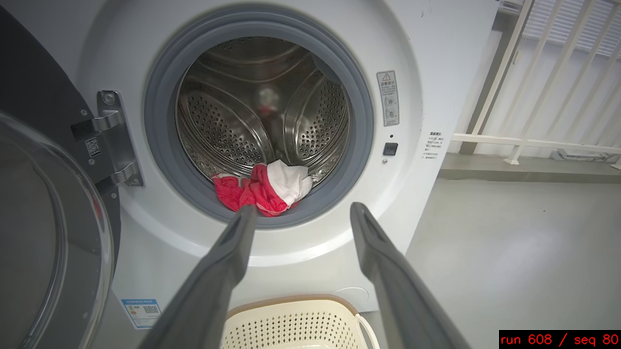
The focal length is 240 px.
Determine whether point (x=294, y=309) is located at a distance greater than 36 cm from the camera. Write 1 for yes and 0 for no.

1

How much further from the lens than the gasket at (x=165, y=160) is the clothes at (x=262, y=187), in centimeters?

About 13.7 cm

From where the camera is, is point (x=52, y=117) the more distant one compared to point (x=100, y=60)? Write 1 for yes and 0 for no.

0

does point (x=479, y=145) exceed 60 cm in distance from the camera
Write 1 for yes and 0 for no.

1

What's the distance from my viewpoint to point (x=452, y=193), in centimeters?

About 116.9 cm

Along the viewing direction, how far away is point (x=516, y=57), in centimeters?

About 124.3 cm

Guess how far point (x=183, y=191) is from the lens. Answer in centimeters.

About 36.6 cm

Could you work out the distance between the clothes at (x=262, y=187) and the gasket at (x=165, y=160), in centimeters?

About 18.5 cm

